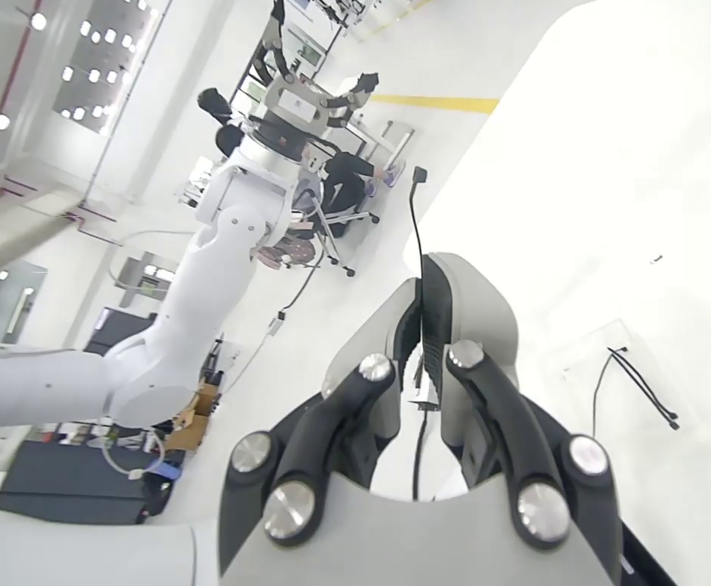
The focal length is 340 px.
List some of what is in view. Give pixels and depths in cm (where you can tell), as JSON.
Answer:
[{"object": "white table", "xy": [663, 126], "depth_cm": 31.9}, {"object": "thin black zip tie", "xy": [415, 218]}]

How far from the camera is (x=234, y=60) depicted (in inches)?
249.72

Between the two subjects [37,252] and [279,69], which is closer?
[279,69]

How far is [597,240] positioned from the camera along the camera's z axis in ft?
1.135

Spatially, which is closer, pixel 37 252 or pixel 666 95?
pixel 666 95

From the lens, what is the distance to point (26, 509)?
13.526ft

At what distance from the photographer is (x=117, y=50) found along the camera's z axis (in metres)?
6.181

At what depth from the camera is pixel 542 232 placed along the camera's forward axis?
16.64 inches

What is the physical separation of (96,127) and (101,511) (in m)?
5.821

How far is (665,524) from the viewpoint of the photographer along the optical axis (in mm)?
226

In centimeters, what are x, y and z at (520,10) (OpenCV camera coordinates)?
(110.5, -190.8, 196.4)

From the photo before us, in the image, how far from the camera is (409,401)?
150.6 centimetres

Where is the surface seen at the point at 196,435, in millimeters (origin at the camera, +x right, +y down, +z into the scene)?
(-1776, 1654, 4526)

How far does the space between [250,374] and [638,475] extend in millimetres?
3909

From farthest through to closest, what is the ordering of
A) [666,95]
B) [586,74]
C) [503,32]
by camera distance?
[503,32]
[586,74]
[666,95]

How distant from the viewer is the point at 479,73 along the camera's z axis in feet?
7.008

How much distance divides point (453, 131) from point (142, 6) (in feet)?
21.697

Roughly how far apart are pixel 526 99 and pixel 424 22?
13.406ft
